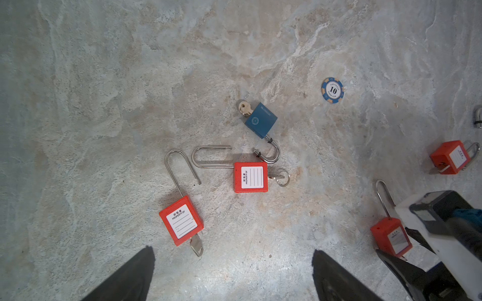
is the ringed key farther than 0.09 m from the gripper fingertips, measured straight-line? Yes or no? yes
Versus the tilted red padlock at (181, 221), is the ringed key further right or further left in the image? right
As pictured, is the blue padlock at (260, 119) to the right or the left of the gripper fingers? right
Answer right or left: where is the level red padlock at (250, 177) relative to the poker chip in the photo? left
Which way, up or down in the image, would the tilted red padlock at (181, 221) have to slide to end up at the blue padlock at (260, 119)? up
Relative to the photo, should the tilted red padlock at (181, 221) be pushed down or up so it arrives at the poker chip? up
